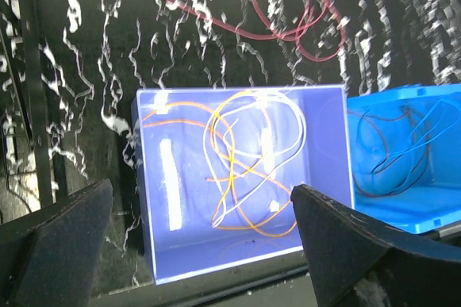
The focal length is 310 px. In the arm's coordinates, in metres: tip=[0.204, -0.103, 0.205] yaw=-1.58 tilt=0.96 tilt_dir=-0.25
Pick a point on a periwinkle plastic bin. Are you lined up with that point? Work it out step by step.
Periwinkle plastic bin: at (179, 198)
Where the gripper would land, going straight down: (145, 176)
Offset right in the picture ≈ 0.038 m
Offset up in the picture ≈ -0.025 m
Picture right, in the arm's axes = (cos(yaw), sin(yaw)) = (cos(-1.58), sin(-1.58)) = (-0.009, -1.000)
Picture up, in the arm's axes = (-sin(yaw), cos(yaw)) = (1.000, -0.009)
Move = offset right · picture right + offset up · picture up = 0.038 · (-0.009, -1.000) + (-0.025) · (1.000, -0.009) = (-0.025, -0.038) m
New position = tip + move = (0.204, -0.103) + (-0.025, -0.038) = (0.179, -0.141) m
Length of the move = √((-0.025)² + (-0.038)²) = 0.045 m
Lined up (within 0.02 m)? 0.045 ≥ 0.02, so no
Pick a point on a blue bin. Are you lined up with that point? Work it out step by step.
Blue bin: at (405, 128)
Where the gripper would land, going straight down: (145, 176)
Offset right in the picture ≈ 0.386 m
Offset up in the picture ≈ 0.073 m
Picture right, in the arm's axes = (cos(yaw), sin(yaw)) = (cos(-1.58), sin(-1.58)) = (-0.009, -1.000)
Picture up, in the arm's axes = (-sin(yaw), cos(yaw)) = (1.000, -0.009)
Move = offset right · picture right + offset up · picture up = 0.386 · (-0.009, -1.000) + 0.073 · (1.000, -0.009) = (0.070, -0.387) m
New position = tip + move = (0.204, -0.103) + (0.070, -0.387) = (0.274, -0.490) m
Length of the move = √(0.070² + (-0.387)²) = 0.393 m
Lined up (within 0.02 m)? 0.393 ≥ 0.02, so no
